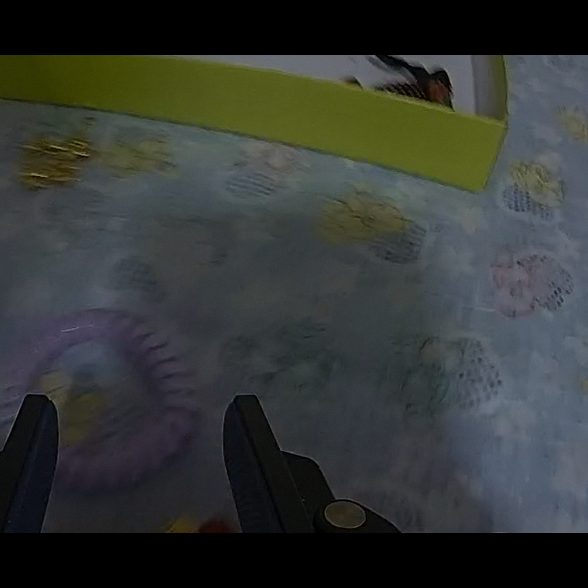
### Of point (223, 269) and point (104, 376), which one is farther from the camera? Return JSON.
{"value": "point (223, 269)"}

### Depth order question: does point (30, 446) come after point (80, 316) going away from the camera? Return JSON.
{"value": false}

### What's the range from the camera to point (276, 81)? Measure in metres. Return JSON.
{"value_m": 0.183}

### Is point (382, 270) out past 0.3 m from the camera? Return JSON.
{"value": false}

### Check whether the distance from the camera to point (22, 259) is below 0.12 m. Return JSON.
{"value": false}

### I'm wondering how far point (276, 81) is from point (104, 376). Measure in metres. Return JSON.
{"value_m": 0.115}

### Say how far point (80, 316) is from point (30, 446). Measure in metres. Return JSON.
{"value_m": 0.069}

